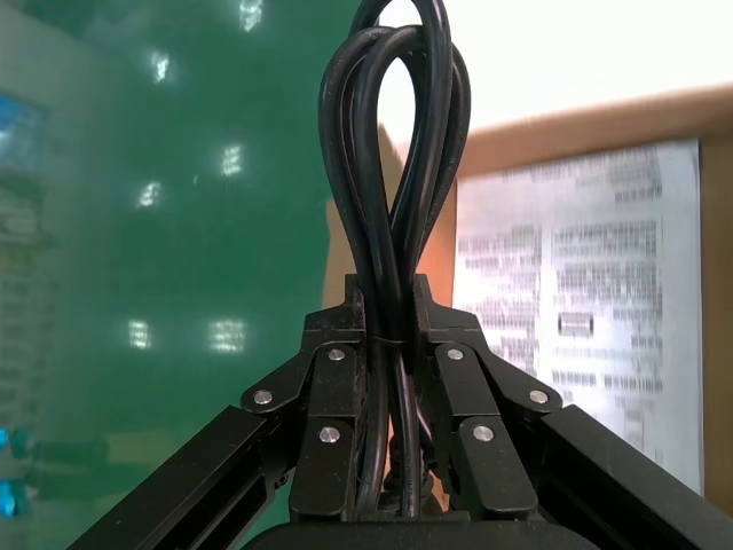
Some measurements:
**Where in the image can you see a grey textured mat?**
Can't see any grey textured mat

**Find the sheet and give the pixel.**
[605, 288]

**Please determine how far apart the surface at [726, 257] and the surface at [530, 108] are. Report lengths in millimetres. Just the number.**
148

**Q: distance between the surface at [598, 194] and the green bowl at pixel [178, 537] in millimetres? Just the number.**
Not in view

